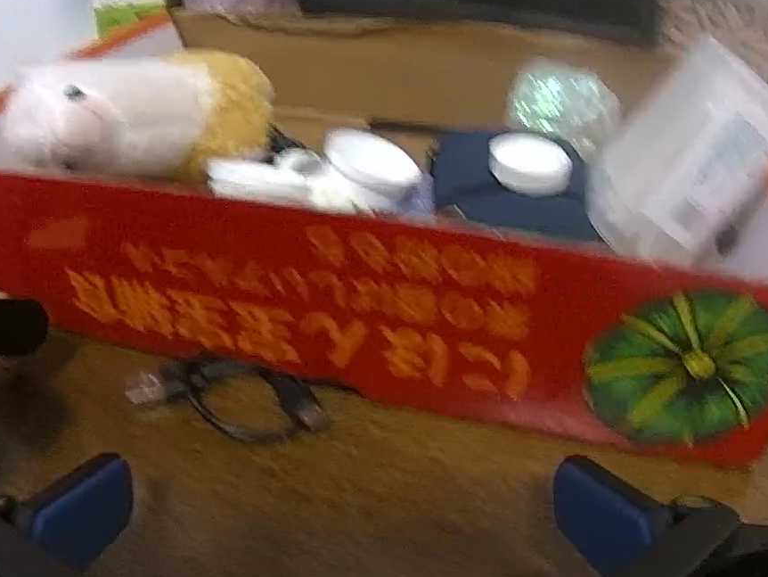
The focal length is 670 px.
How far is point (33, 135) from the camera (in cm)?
22.5
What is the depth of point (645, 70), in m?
0.320
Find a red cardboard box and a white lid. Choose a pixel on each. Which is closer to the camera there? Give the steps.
Red cardboard box: at (579, 342), depth ≈ 16.9 cm
White lid: at (530, 164), depth ≈ 24.2 cm
Depths: 16.9 < 24.2
Closer to the camera: red cardboard box
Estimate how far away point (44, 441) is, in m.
0.196
